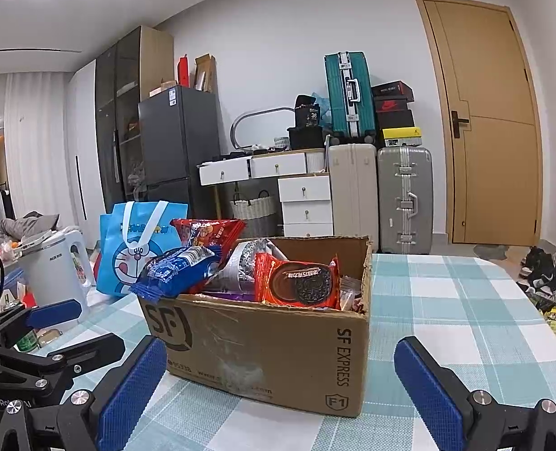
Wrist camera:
<question>Out of pixel (354,199) and pixel (185,35), which is closer in?
1) pixel (185,35)
2) pixel (354,199)</question>
<answer>2)</answer>
<question>Depth-wise, pixel (224,194) or pixel (452,383): which comes first?
1) pixel (224,194)
2) pixel (452,383)</question>
<answer>2)</answer>
<question>At what distance from the camera does pixel (443,178) appear?
1) 0.45 meters
2) 0.76 meters
3) 2.17 meters
4) 1.28 meters</question>
<answer>3)</answer>
